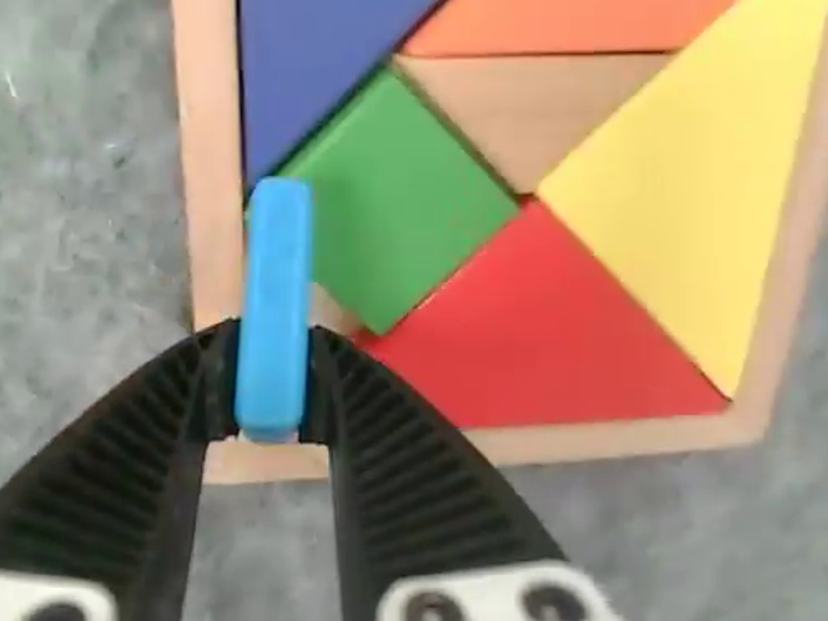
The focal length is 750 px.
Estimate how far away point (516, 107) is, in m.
0.134
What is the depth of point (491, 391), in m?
0.153
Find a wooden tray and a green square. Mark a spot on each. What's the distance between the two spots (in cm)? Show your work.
Wooden tray: pixel (199, 80), depth: about 12.7 cm
Green square: pixel (410, 196), depth: about 13.7 cm
Difference across the image: about 4.2 cm
Depth difference = 13.7 - 12.7 = 1.0 cm
Total distance = sqrt(difference across the image^2 + depth difference^2) = sqrt(4.2^2 + 1.0^2) = 4.3 cm
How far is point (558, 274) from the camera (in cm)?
14.6
